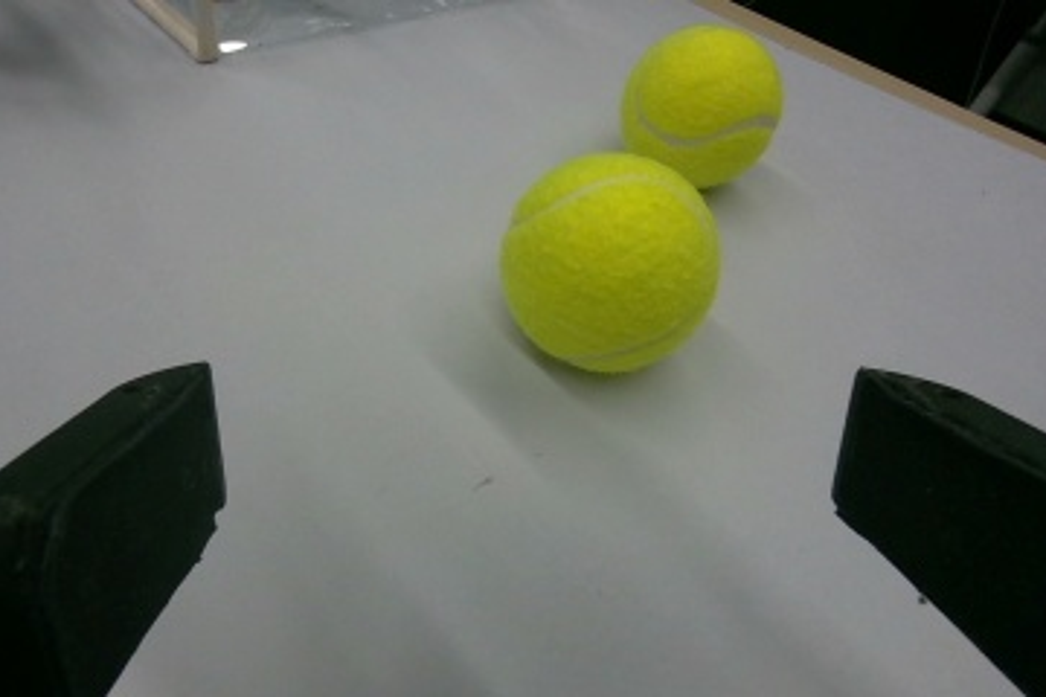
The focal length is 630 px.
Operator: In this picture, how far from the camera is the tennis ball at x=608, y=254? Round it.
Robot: 0.17 metres.
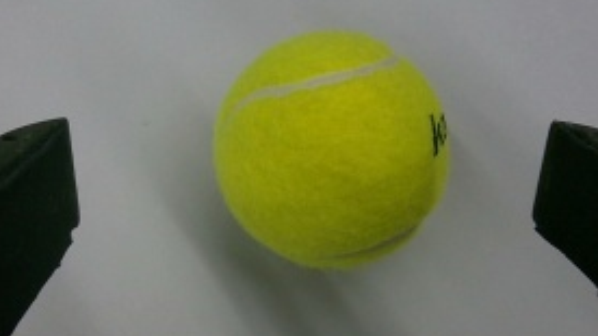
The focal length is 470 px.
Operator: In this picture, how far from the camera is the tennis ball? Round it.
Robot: 0.11 metres.
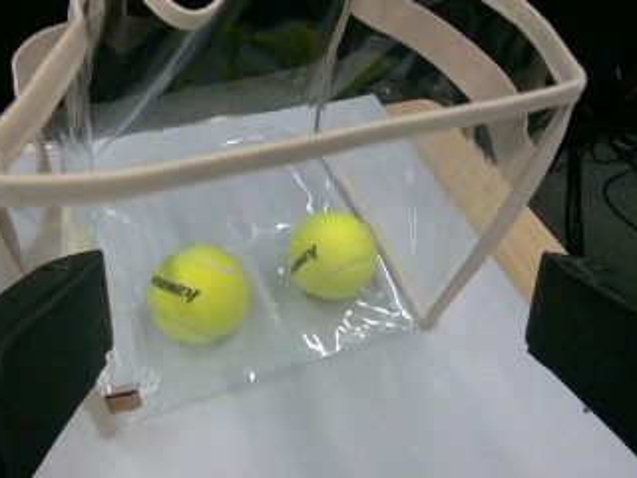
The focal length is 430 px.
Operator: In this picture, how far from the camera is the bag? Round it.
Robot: 0.44 metres.
